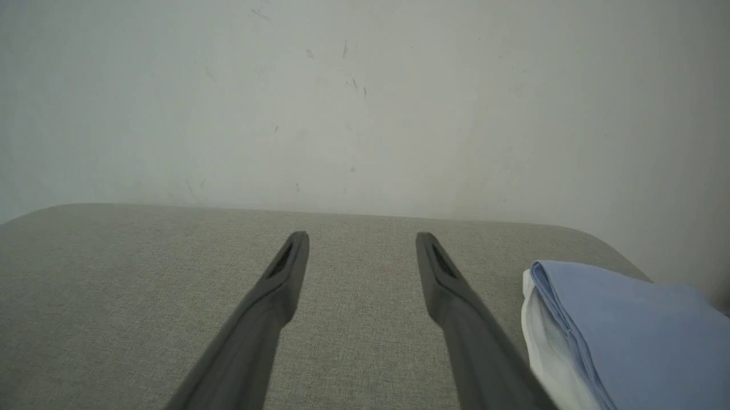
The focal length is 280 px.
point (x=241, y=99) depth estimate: 54.6 centimeters.
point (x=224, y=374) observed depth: 5.5 centimeters.
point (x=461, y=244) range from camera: 39.3 centimeters.
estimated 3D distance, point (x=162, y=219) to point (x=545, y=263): 54.8 centimeters.
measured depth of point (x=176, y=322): 26.0 centimeters.
